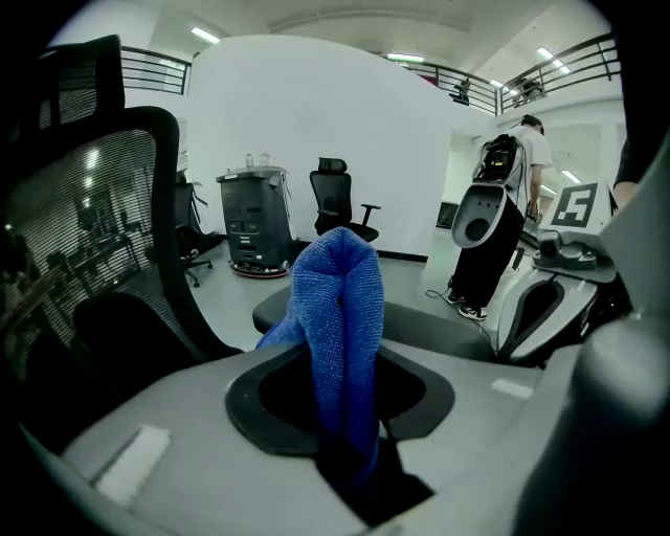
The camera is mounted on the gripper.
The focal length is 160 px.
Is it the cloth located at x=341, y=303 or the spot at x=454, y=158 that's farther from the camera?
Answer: The spot at x=454, y=158.
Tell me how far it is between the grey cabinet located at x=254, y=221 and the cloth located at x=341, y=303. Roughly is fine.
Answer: 1.4m.
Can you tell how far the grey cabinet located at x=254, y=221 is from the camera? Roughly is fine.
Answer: 1.3m.
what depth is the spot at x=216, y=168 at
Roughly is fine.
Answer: 1.7m.
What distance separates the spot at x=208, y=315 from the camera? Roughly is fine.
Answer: 1.1m.
